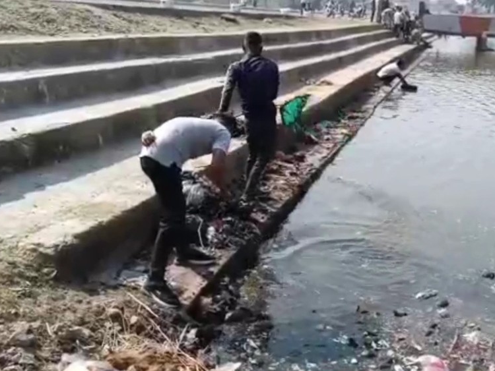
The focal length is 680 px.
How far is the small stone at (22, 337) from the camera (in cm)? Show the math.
Endpoints: (6, 342), (37, 342)
Real size ≈ 18.2 cm
Size in pixels = 37 − 6 = 31 px
Depth = focal length × real size / size in pixels = 680 × 18.2 / 31 = 399.2 cm
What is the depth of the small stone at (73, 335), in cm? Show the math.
Endpoints: (56, 335), (93, 335)
Real size ≈ 22.8 cm
Size in pixels = 93 − 56 = 37 px
Depth = focal length × real size / size in pixels = 680 × 22.8 / 37 = 419.0 cm
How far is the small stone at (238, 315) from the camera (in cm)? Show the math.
Endpoints: (224, 321), (252, 310)
Real size ≈ 24.1 cm
Size in pixels = √((252 − 224)² + (321 − 310)²) = 30 px
Depth = focal length × real size / size in pixels = 680 × 24.1 / 30 = 546.3 cm
